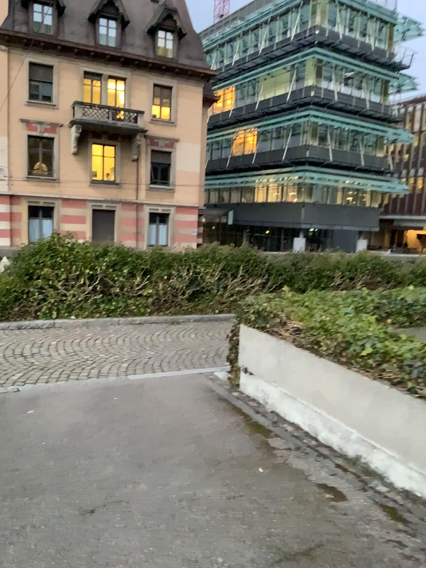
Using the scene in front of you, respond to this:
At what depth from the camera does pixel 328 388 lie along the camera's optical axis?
347 cm

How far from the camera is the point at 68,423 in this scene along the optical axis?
3.74 m

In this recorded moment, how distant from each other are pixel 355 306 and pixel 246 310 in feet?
3.29

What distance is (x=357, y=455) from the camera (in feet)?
10.6

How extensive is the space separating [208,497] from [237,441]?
0.83m

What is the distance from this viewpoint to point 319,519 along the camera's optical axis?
2584mm

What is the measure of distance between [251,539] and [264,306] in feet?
7.55

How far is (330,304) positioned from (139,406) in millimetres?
1936

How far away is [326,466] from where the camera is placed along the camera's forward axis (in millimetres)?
3225

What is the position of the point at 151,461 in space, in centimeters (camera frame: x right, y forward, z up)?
(-41, 318, -124)

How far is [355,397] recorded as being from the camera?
3221 mm

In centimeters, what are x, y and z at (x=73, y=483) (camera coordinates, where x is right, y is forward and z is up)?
(-84, 286, -125)

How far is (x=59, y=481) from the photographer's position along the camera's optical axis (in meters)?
2.88

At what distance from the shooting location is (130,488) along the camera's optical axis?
9.29 ft

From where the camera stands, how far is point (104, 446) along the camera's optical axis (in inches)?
133

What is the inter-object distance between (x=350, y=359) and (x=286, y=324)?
0.80m

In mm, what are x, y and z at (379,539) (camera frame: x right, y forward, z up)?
(866, 2439, -1353)
